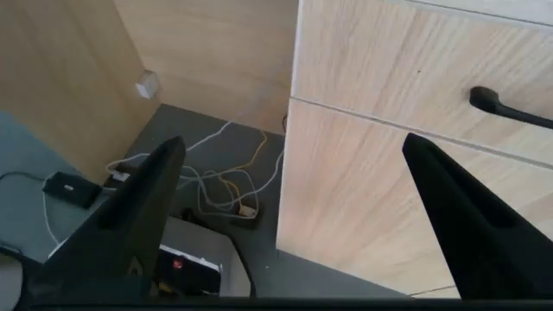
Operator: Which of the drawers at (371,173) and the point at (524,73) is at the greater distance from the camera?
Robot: The drawers at (371,173).
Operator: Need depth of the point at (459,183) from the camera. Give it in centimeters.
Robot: 9.5 centimeters.
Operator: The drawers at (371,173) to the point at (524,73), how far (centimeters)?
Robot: 22.8 centimeters.
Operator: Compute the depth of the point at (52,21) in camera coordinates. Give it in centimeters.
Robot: 75.4 centimeters.
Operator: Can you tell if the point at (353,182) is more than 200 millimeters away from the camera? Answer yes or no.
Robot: Yes.
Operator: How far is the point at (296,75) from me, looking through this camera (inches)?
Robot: 11.6 inches.
